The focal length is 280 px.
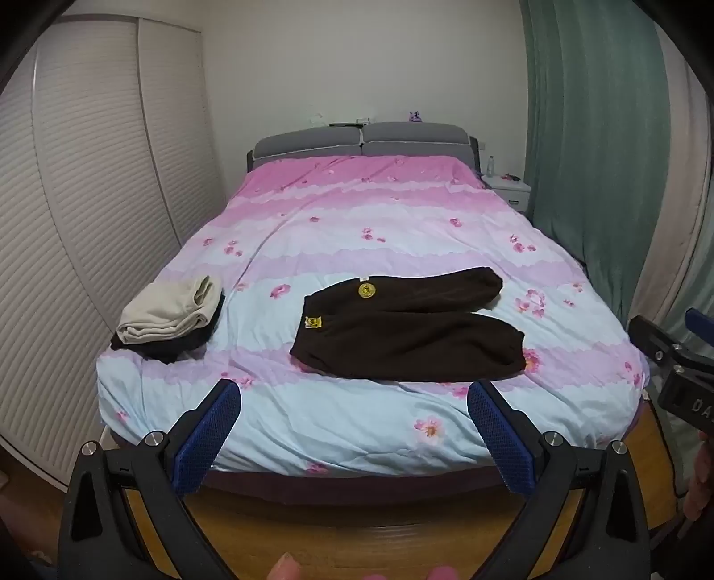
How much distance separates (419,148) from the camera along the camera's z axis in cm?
185.8

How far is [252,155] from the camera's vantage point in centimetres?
200.6

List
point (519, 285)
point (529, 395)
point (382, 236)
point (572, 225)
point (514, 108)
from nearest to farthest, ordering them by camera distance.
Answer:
point (529, 395) < point (519, 285) < point (382, 236) < point (572, 225) < point (514, 108)

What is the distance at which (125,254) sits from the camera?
1.217m

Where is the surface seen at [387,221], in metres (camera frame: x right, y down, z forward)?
(0.137, -0.333, 1.072)

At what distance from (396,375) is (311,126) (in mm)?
2313

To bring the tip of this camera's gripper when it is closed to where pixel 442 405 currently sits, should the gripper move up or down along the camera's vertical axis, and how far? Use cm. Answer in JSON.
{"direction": "down", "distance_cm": 16.2}

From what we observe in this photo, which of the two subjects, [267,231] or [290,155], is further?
[290,155]

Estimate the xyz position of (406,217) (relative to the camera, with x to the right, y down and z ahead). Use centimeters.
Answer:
(21.8, -35.7, 108.9)

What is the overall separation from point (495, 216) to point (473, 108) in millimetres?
1592

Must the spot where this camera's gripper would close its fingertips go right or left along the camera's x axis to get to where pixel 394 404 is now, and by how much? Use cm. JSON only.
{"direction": "right", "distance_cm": 7.9}

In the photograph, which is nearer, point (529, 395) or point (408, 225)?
point (529, 395)

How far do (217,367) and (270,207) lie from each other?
977mm

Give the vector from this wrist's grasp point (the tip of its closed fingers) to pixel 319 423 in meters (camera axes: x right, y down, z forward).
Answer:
(-0.065, 0.193, 0.355)

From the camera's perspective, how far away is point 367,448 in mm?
445

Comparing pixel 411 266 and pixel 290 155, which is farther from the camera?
pixel 290 155

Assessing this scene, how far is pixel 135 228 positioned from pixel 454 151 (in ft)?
7.784

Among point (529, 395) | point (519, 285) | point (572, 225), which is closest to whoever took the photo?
point (529, 395)

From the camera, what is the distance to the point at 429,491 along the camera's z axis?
1.749 feet

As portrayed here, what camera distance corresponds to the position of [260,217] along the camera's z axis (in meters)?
1.249

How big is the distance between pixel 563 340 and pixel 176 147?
8.372ft

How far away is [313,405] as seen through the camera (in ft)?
1.714

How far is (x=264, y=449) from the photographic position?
18.14 inches

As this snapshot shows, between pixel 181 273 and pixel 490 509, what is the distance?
4.989ft

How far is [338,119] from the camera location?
200.4cm

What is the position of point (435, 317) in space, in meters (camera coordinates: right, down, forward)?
(0.195, 0.034, 0.635)

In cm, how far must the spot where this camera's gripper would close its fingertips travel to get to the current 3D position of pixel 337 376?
47.5
